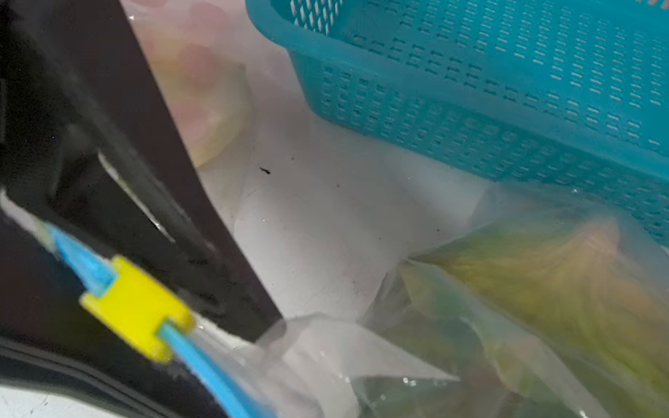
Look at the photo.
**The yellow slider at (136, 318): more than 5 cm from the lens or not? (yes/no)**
yes

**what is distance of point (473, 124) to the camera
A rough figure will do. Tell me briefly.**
Roughly 28 cm from the viewpoint.

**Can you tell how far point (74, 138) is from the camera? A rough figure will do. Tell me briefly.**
Around 10 cm.

